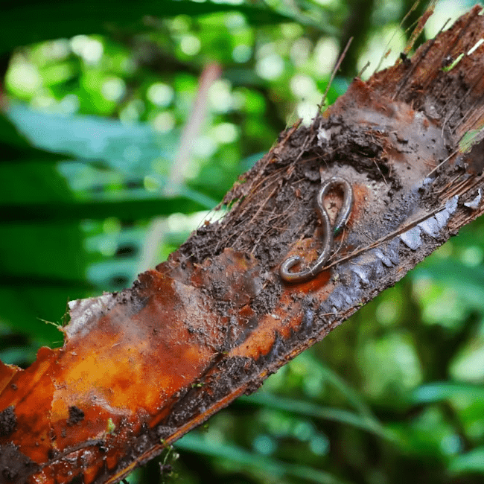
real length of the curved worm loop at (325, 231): 4.5 cm
